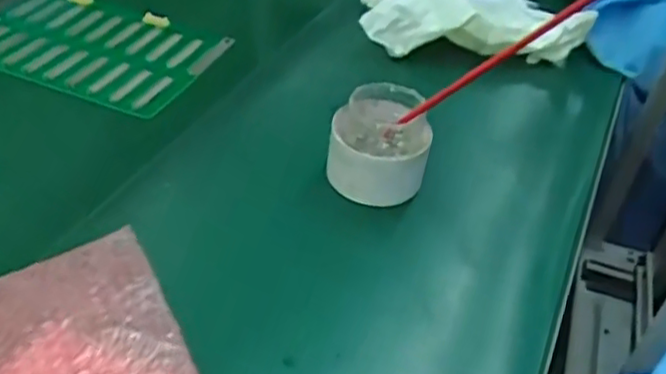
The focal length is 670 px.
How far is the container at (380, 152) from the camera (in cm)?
56.7
